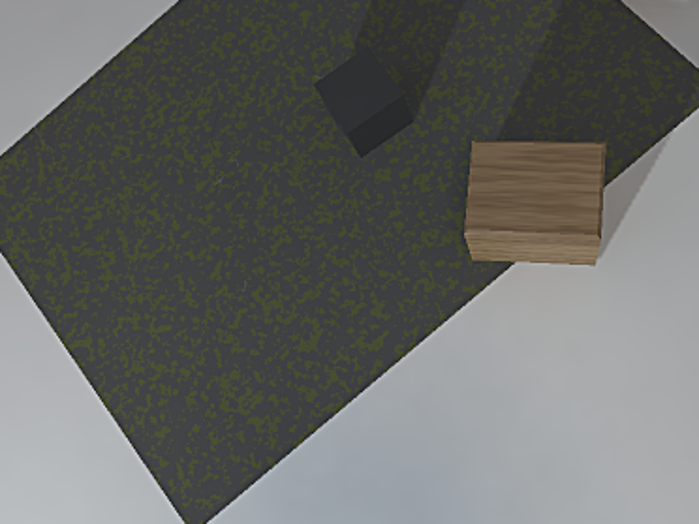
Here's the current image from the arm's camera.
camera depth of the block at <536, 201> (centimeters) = 31.7
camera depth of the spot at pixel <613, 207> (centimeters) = 35.1
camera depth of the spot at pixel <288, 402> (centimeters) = 35.8
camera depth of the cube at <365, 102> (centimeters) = 35.5
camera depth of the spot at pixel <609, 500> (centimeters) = 32.2
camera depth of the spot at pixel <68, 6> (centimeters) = 43.5
